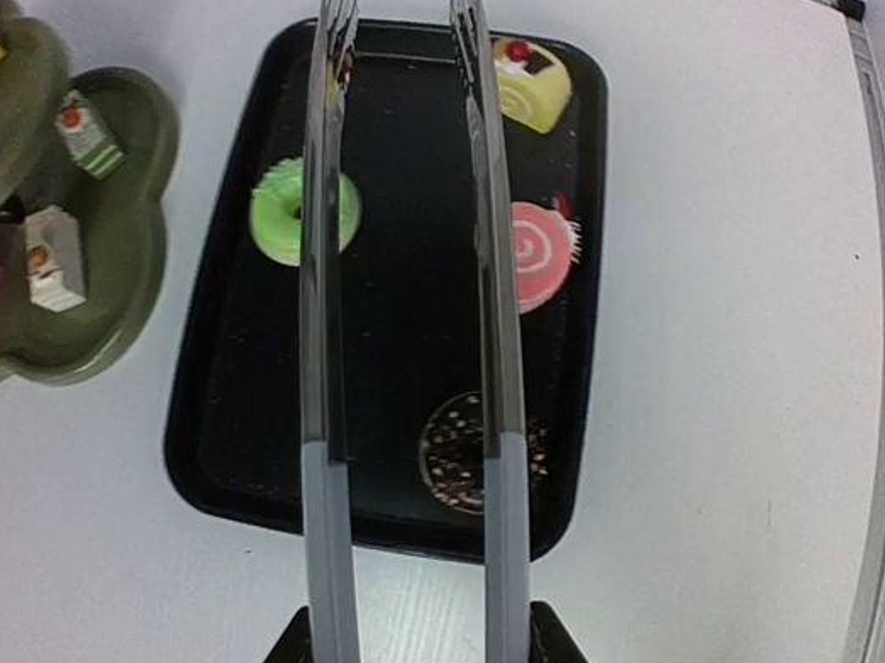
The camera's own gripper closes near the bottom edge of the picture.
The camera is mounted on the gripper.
Operator: How big is the sideways gap from the hand to the black tray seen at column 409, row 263, and which way? Measure in millimetres. Roughly is fine.
Robot: Roughly 8 mm to the left.
Operator: Is the gripper lined up with the green doughnut to within 40 mm?
Robot: No.
